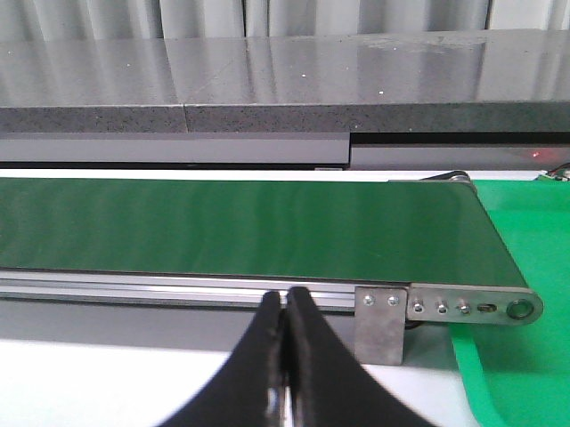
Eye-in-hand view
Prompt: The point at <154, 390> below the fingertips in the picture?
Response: Yep.

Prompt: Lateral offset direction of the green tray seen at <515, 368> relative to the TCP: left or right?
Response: Looks like right.

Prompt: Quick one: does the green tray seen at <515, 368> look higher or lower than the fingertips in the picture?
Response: The green tray seen at <515, 368> is lower in the picture.

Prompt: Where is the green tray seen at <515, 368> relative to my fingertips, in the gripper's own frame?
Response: The gripper should go 6.2 in right, 5.7 in down and 5.9 in forward.

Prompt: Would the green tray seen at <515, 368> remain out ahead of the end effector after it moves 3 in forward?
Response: yep

